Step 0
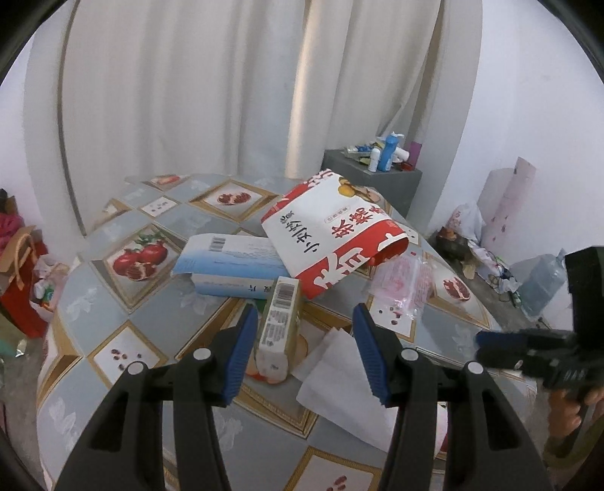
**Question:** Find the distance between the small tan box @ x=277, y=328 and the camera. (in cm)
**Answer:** 16.5 centimetres.

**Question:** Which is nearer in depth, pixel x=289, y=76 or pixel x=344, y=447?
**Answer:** Pixel x=344, y=447.

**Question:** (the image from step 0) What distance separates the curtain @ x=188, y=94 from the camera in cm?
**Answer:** 68.9 centimetres.

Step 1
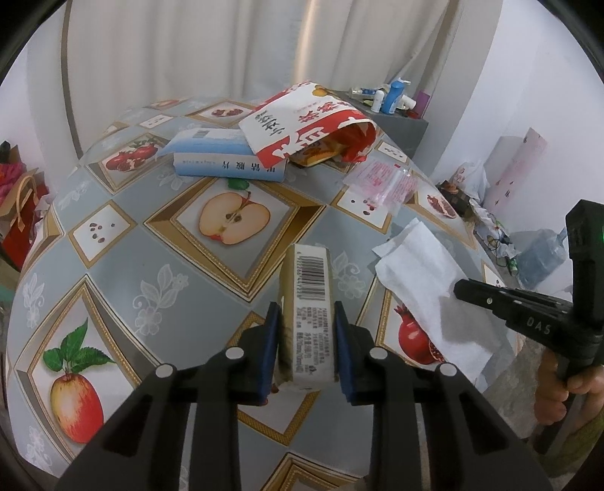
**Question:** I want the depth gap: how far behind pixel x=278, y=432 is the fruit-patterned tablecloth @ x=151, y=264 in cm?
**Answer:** 5.3 centimetres.

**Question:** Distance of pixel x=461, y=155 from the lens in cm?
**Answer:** 116.4 centimetres.

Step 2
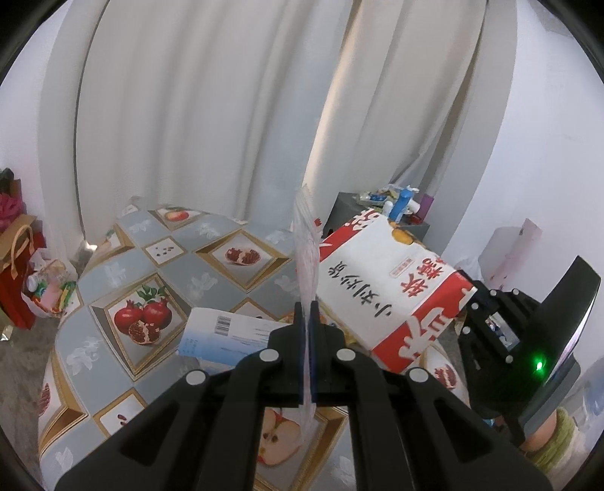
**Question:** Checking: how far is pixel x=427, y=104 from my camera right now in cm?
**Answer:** 99.8 centimetres.

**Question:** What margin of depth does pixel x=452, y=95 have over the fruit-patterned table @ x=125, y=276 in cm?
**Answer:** 68.2 centimetres.

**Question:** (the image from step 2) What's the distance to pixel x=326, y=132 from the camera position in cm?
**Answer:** 88.4 centimetres.

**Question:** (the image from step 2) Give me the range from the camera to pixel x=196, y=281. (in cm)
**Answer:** 33.8 centimetres.

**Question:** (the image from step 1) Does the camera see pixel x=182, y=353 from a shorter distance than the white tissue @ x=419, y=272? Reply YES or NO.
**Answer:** YES.

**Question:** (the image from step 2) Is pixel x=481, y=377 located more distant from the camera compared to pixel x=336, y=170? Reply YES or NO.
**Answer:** NO.

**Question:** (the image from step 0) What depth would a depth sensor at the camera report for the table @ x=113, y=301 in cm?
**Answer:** 20.1 centimetres.

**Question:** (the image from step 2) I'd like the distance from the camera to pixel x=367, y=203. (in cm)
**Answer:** 110.5 centimetres.

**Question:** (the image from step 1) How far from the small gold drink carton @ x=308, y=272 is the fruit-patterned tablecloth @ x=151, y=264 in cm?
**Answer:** 13.6 centimetres.

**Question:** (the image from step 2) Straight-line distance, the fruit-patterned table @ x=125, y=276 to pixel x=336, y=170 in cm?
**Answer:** 95.2 centimetres.

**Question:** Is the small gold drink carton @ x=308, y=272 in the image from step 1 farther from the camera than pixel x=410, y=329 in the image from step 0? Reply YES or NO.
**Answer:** NO.

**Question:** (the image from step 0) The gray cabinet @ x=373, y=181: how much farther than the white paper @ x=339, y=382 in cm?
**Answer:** 78.2 centimetres.

